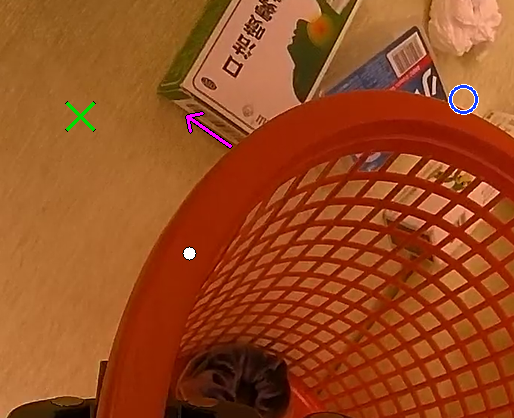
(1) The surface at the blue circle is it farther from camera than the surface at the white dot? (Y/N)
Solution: Y
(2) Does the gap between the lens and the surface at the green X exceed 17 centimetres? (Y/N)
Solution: Y
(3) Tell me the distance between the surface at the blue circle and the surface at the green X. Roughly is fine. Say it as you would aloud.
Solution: twenty-six centimetres
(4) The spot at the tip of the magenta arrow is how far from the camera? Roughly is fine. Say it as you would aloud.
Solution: twenty-six centimetres
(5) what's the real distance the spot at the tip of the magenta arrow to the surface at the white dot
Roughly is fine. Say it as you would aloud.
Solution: eighteen centimetres
